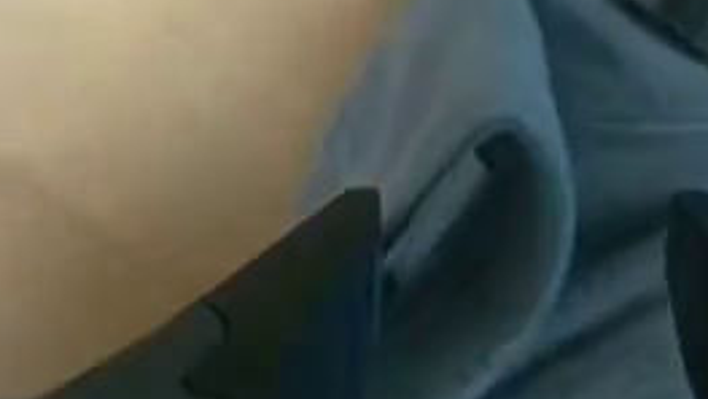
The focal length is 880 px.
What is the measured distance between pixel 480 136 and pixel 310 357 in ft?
0.27

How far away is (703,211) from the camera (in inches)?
3.79

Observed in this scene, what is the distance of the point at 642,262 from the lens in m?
0.18

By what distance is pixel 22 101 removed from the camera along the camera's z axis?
0.17 metres

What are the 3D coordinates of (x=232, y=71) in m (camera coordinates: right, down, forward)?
(-0.023, -0.025, 0.170)

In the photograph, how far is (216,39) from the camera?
0.553ft

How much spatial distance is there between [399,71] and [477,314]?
1.87 inches

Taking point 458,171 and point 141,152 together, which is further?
point 141,152

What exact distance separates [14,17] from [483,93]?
0.282 feet

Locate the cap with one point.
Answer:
(531, 316)

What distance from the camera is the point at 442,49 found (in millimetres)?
161

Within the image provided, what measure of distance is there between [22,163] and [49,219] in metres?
0.01

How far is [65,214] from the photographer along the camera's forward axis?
0.570ft

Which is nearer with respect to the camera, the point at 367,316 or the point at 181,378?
the point at 181,378

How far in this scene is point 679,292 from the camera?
0.10 meters

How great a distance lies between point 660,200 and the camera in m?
0.18

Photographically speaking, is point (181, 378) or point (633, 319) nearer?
point (181, 378)

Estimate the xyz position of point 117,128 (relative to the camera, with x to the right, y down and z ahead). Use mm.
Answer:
(-44, -14, 171)
